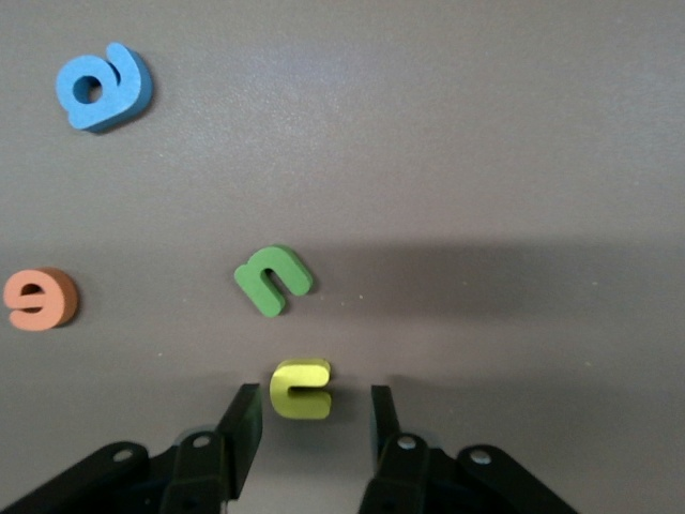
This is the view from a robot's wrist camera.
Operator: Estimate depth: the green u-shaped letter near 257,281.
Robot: 6.3 in.
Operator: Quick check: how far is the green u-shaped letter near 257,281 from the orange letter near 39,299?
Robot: 3.5 in.
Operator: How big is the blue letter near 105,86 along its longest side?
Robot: 1.4 in.
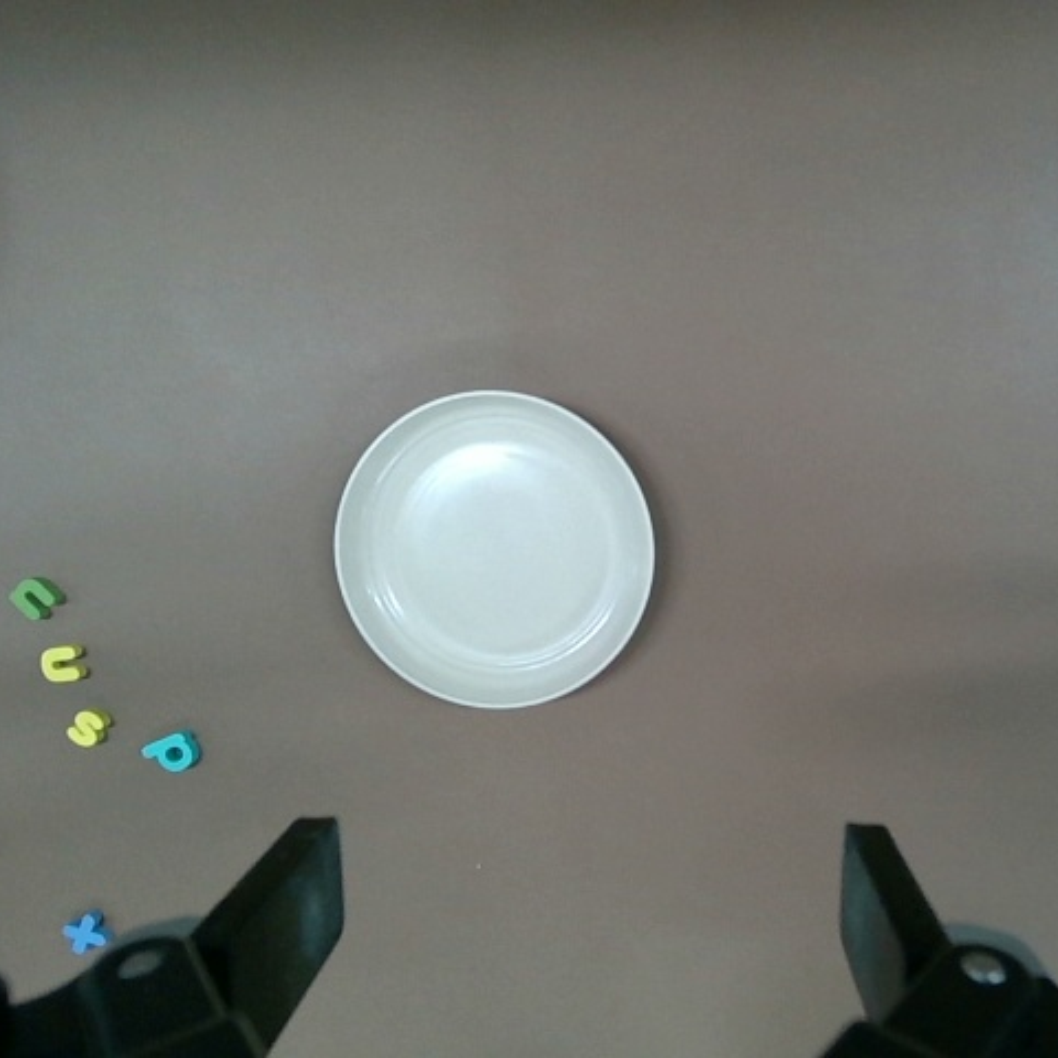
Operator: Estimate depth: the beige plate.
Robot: 21.5 in.
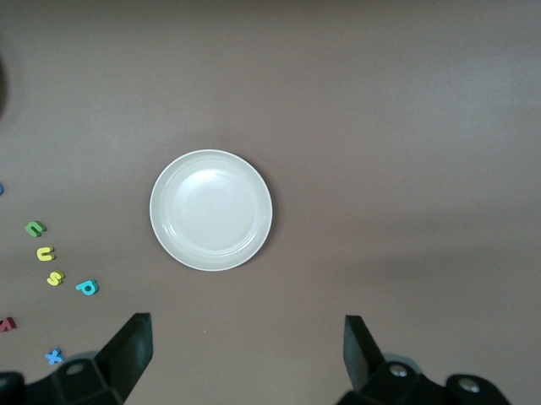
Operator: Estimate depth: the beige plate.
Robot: 21.5 in.
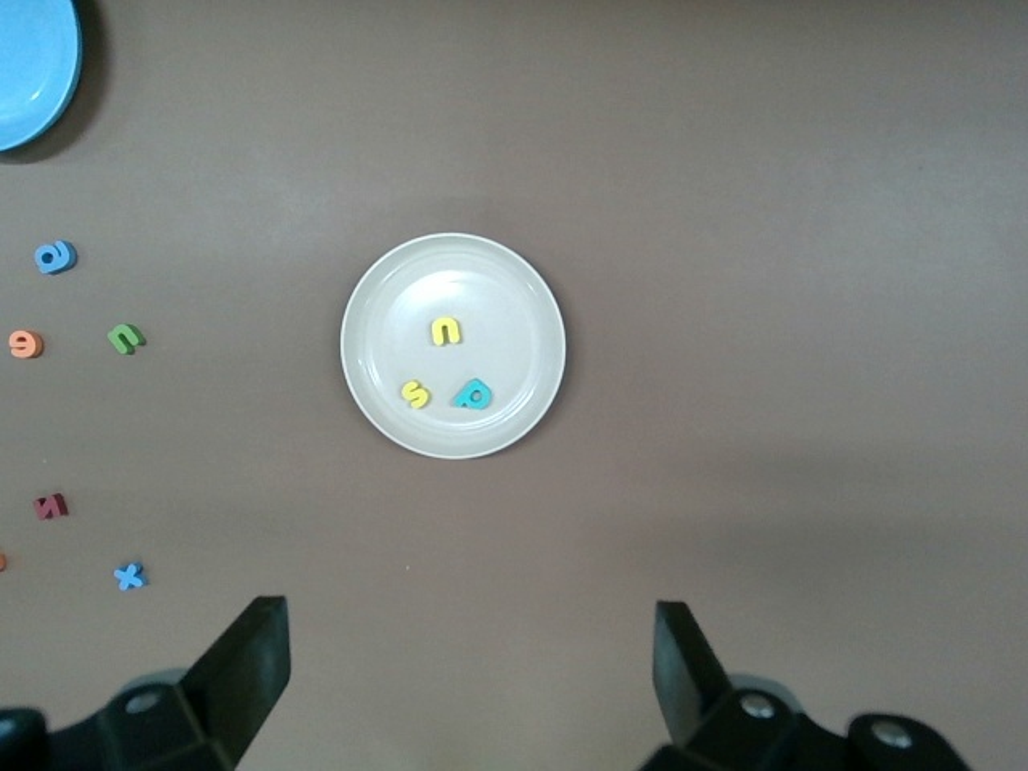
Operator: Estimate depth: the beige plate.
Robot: 21.9 in.
